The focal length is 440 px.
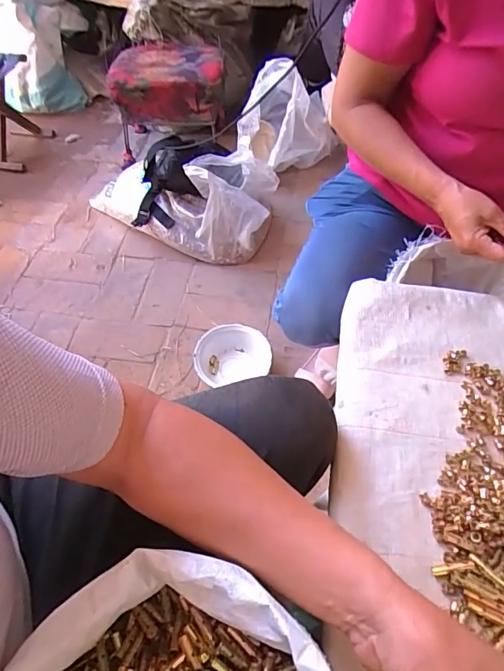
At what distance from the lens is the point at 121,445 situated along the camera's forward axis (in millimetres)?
345

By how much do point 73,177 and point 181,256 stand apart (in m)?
0.547

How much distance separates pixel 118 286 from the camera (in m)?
1.156

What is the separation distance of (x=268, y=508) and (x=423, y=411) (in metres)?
0.269

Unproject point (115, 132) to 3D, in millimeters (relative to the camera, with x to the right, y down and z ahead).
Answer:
(-464, -693, 1492)

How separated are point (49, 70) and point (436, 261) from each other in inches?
60.32

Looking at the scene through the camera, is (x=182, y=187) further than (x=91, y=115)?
No

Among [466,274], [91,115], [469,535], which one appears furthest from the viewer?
[91,115]

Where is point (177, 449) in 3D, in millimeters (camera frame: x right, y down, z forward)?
(-60, 93, 356)

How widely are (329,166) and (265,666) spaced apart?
1.434 meters

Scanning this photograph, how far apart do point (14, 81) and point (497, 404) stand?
1747 millimetres

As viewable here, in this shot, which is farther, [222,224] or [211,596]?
[222,224]

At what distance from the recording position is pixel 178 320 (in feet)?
3.640

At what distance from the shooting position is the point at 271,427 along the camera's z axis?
40.9cm

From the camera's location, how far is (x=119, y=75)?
1.199 metres

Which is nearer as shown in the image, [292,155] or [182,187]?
[182,187]

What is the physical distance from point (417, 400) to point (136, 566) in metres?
0.360

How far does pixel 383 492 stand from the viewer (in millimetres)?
466

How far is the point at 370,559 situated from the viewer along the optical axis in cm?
31.6

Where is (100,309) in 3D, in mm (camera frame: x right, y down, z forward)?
(-400, -68, 1150)

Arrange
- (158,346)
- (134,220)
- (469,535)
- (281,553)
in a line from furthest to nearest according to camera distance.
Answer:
(134,220) > (158,346) > (469,535) > (281,553)

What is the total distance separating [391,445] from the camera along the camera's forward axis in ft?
1.602

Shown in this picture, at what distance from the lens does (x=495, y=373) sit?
0.554 meters
